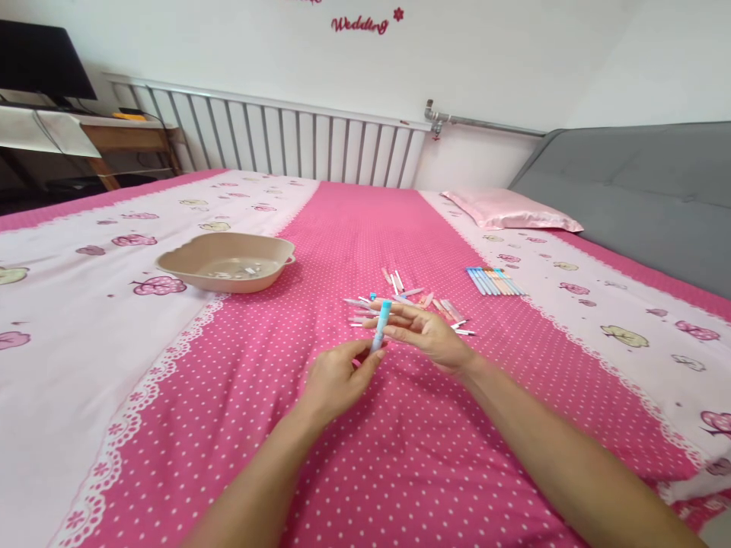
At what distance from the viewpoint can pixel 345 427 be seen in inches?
10.96

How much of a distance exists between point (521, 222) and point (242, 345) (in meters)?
1.250

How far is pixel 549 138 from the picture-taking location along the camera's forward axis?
4.742 feet

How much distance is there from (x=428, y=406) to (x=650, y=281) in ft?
3.109

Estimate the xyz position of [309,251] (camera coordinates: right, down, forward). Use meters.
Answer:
(-0.155, -0.082, 0.688)

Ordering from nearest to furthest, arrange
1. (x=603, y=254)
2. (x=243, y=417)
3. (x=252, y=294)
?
(x=243, y=417)
(x=252, y=294)
(x=603, y=254)

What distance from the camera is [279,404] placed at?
0.954 ft

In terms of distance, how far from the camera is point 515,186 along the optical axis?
1655 mm

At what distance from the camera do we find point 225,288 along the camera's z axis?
19.39 inches

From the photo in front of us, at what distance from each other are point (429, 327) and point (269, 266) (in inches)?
17.58

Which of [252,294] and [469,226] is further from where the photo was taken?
[469,226]

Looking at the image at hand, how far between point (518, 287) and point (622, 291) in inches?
13.56

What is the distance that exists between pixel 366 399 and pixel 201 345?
26.0cm

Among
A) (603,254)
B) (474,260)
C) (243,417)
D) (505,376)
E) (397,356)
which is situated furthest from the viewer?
(603,254)

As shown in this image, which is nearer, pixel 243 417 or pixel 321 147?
pixel 243 417

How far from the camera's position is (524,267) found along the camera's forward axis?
734mm

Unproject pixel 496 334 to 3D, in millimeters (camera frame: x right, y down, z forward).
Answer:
(252, 155, 440)

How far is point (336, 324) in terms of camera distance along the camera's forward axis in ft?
1.425

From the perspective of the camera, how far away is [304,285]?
537 millimetres

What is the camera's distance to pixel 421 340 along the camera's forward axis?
0.258 meters

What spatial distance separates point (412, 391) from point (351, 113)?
189.0 centimetres

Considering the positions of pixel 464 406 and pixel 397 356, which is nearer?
pixel 464 406

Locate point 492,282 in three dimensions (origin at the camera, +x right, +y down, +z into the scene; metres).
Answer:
(0.344, 0.029, 0.621)
